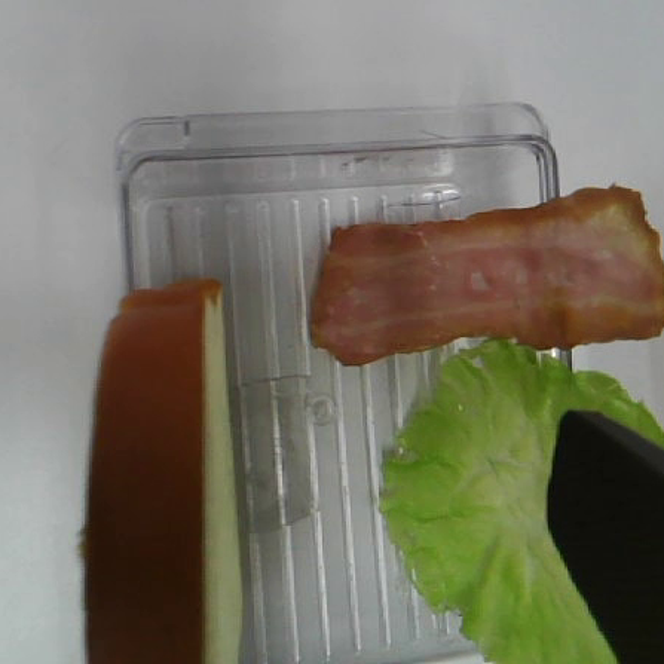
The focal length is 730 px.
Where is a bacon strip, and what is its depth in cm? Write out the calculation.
Pixel: (563, 271)
Edge pixels: (313, 298), (660, 258)
Size in pixels = sqrt((660 - 313)^2 + (298 - 258)^2) = 349 px
True size: about 10.8 cm
Distance = focal length * true size / size in pixels = 730 * 10.8 / 349 = 22.6 cm
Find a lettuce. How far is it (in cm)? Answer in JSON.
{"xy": [468, 470], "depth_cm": 25.1}
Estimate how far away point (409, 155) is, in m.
0.271
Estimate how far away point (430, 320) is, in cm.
26.0
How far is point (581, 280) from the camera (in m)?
0.209
